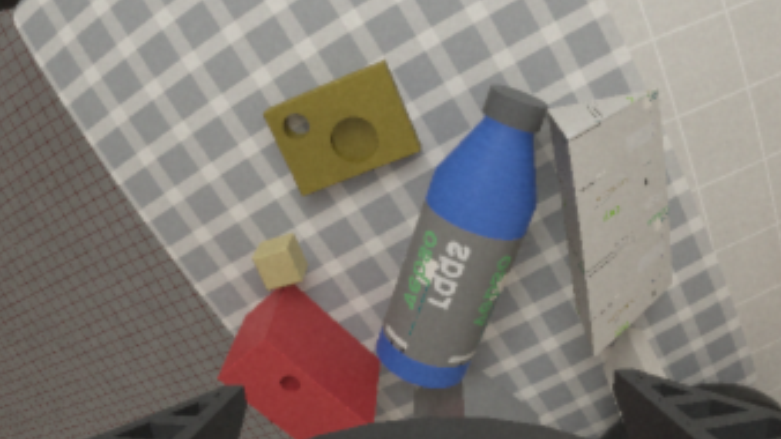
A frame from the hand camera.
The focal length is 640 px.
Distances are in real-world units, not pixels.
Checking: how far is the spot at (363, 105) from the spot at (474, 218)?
3.2 inches.
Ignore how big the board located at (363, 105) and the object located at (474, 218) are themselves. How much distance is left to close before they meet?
0.5 inches.
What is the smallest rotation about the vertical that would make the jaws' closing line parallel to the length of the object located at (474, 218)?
71°.
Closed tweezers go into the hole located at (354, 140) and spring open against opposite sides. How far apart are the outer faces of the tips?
1.0 inches.
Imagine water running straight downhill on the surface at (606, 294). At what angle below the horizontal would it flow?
40°.
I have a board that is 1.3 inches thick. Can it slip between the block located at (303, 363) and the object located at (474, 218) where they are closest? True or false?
False.
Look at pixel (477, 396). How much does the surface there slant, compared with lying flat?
90°.
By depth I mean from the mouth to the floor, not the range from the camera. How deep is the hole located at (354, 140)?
0.3 inches.
